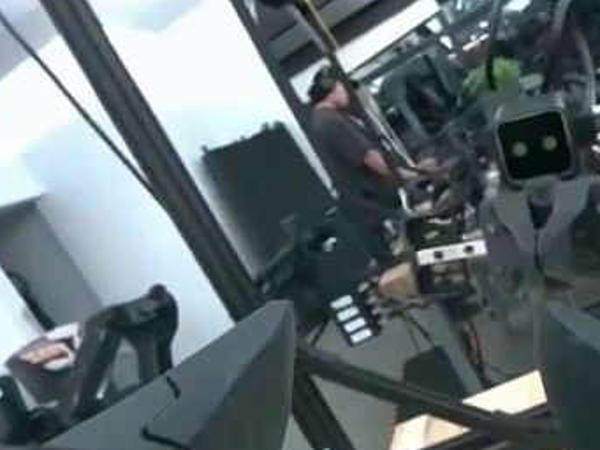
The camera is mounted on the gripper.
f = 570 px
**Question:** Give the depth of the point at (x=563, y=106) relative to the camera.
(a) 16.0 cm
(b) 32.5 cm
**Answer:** b

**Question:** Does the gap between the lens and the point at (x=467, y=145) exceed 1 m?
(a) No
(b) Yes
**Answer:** b

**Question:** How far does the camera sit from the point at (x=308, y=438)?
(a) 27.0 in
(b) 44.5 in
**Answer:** a

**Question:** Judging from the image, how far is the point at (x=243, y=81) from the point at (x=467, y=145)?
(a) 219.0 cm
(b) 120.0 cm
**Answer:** b

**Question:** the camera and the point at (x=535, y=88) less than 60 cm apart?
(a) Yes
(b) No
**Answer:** a

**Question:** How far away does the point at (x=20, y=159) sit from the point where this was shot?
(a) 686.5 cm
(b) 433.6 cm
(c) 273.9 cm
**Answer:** b

